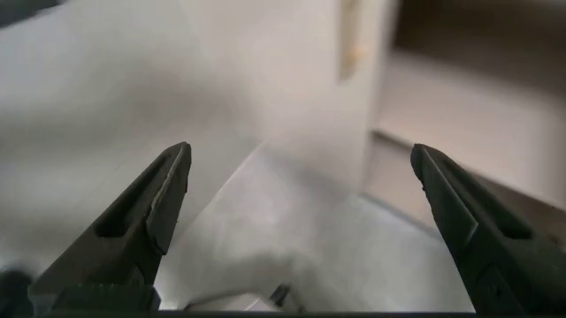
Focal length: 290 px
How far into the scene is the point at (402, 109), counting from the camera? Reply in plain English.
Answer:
The camera is 60.3 cm from the point at (402, 109).
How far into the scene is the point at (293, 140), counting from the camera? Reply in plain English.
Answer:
The camera is 82.5 cm from the point at (293, 140).
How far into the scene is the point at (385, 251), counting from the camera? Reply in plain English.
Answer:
The camera is 83.9 cm from the point at (385, 251).
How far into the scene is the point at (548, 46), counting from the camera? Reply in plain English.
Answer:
The camera is 58.7 cm from the point at (548, 46).
